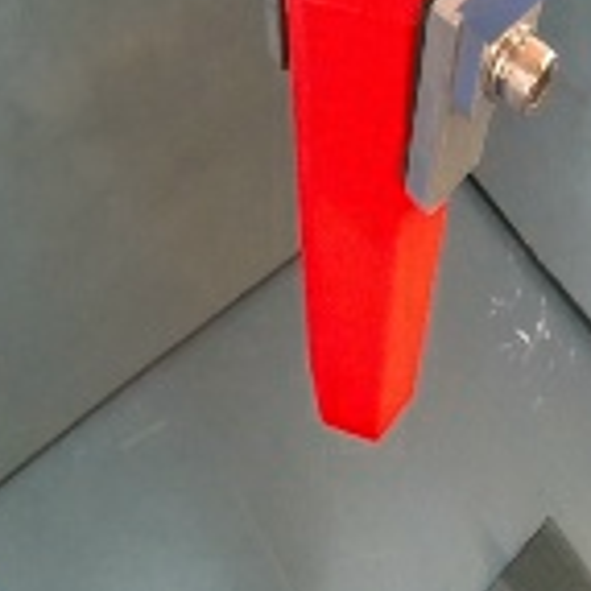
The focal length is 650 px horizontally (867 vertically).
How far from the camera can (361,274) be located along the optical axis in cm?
18.0

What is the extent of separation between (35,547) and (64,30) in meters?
0.22

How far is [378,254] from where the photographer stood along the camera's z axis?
0.17m

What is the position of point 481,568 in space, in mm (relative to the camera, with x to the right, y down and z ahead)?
(112, 123, 393)

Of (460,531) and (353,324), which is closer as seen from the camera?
(353,324)

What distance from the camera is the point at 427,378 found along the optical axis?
0.44m

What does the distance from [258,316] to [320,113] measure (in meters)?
0.31

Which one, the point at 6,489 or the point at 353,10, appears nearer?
the point at 353,10

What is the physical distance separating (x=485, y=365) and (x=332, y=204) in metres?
0.31

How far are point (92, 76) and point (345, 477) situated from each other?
23.6 cm

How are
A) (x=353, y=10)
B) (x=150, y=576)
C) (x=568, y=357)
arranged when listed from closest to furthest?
1. (x=353, y=10)
2. (x=150, y=576)
3. (x=568, y=357)

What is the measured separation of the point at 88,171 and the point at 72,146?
0.047 feet

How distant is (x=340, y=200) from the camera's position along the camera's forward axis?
16.4 cm

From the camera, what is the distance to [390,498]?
1.333 ft

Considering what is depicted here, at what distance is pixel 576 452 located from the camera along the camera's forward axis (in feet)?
1.39

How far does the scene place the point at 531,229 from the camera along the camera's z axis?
474 millimetres

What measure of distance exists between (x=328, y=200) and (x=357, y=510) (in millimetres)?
265

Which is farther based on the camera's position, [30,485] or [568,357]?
[568,357]

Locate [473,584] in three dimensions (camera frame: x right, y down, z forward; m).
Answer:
(0.106, 0.128, 0.389)

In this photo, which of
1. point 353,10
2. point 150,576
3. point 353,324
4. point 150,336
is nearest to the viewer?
point 353,10

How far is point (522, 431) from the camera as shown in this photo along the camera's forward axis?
16.83 inches

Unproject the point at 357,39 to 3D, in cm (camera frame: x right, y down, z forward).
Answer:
(1.3, -3.9, 12.7)

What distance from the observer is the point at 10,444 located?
1.279ft
